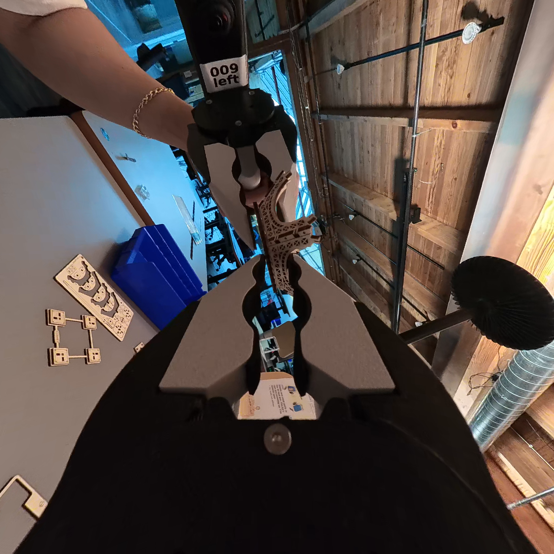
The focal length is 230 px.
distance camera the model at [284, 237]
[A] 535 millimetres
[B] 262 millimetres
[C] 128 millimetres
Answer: C
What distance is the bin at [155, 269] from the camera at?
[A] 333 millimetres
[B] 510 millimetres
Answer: B
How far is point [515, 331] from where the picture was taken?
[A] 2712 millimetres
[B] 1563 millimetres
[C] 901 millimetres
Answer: C
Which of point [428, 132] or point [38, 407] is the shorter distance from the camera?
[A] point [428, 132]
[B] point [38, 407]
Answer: B
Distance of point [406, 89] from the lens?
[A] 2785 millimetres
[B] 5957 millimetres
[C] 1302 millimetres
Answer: A
